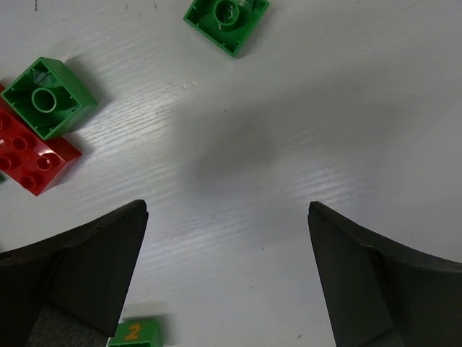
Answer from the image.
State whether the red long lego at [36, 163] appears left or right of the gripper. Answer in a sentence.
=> Horizontally, the red long lego at [36, 163] is offset from the gripper to the left.
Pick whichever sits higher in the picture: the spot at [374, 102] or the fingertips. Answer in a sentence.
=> In the picture, the spot at [374, 102] appears higher than the fingertips.
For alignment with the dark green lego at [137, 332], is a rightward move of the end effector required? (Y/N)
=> N
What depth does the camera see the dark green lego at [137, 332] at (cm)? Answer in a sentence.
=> From the viewpoint of this photo, the dark green lego at [137, 332] is 20.4cm away.
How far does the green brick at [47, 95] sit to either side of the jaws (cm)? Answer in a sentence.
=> The lateral shift required before the jaws line up with the green brick at [47, 95] is 10.1cm left.
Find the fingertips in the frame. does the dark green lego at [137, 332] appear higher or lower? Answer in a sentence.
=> In the frame, the dark green lego at [137, 332] appears lower than the fingertips.
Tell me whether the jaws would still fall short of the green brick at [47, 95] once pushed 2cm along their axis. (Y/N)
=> Y
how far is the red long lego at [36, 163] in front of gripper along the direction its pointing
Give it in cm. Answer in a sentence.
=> The approach-axis offset between the TCP and the red long lego at [36, 163] is 2.5cm.
